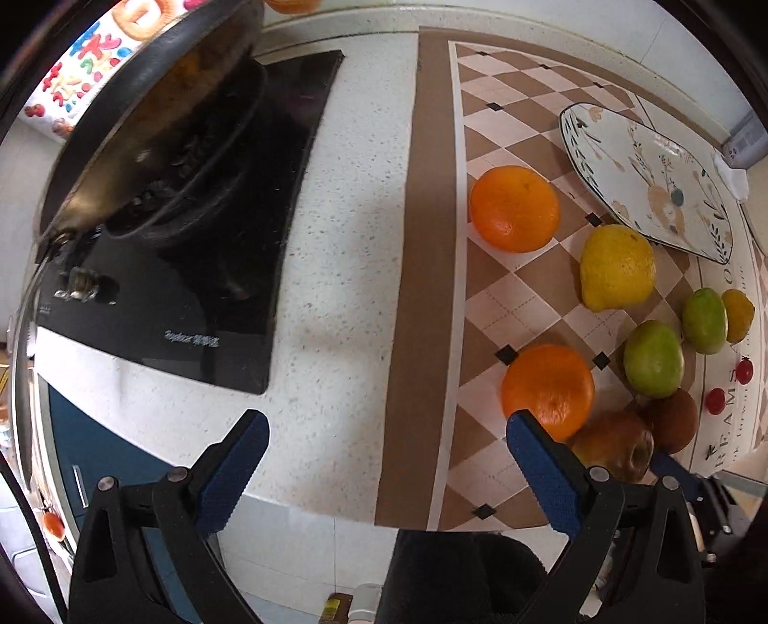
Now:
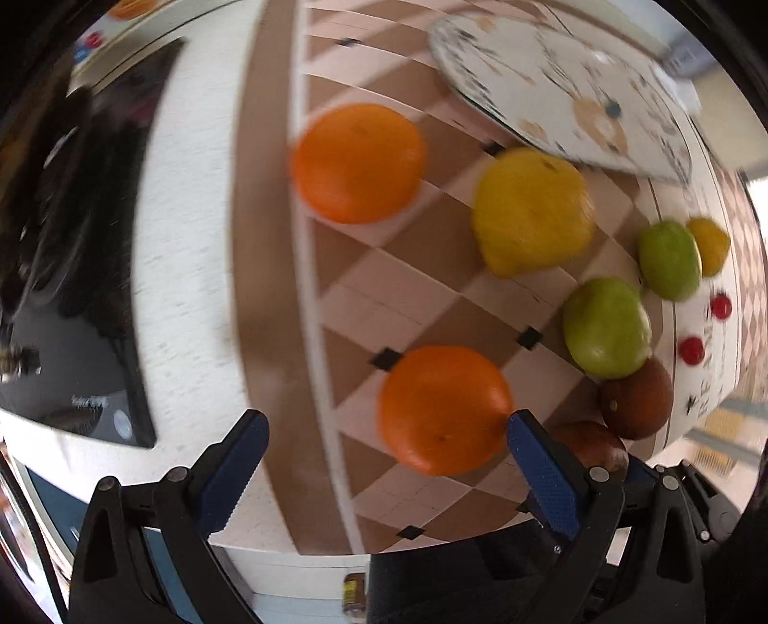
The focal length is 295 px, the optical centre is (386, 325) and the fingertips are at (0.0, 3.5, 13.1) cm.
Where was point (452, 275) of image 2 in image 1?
[558, 303]
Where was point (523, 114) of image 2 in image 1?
[615, 196]
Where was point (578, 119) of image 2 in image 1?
[651, 204]
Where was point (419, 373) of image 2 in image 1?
[537, 359]
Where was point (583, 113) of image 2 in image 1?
[655, 199]
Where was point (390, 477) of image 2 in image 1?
[485, 453]
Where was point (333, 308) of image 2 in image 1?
[476, 308]
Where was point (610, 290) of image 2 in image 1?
[660, 328]
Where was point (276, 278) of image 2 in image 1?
[437, 275]
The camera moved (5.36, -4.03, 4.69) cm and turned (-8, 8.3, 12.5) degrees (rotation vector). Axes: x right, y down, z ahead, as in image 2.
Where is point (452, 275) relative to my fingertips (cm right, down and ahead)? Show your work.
Match in image 1: (558, 303)
Lens distortion: too large to triangulate
Estimated depth ≈ 15.2 cm
Right of the camera ≈ 3.5 cm
Down from the camera ≈ -2.7 cm
Offset = (right, down, depth) - fingertips = (3.5, -2.7, 15.2) - (0.0, 3.5, 13.1) = (3.5, -6.2, 2.1) cm
Is that point where the fingertips would close? no
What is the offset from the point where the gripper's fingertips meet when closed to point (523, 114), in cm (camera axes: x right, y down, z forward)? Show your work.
Match in image 1: (615, 196)
Lens distortion: too large to triangulate
Estimated depth ≈ 14.0 cm
Right of the camera ≈ 8.9 cm
Down from the camera ≈ -13.7 cm
Offset = (right, down, depth) - fingertips = (8.9, -13.7, 14.0) - (0.0, 3.5, 13.1) = (8.9, -17.2, 0.9) cm
Is that point where the fingertips would close? no
